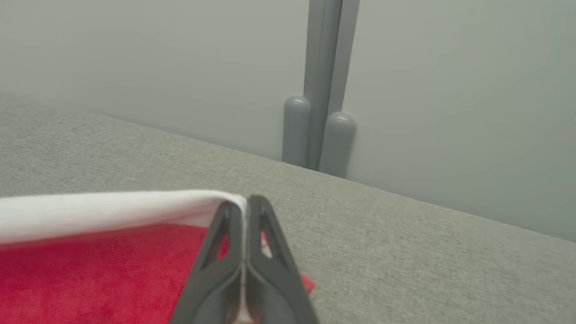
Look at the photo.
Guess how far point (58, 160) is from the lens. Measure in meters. Somewhere near 0.245 m.
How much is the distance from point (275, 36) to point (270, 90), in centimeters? 8.2 cm
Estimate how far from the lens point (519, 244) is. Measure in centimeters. Maybe 21.5 cm.
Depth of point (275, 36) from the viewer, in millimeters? Point (275, 36) sits about 511 mm away.
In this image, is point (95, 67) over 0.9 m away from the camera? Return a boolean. false
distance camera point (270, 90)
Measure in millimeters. About 564 mm from the camera.
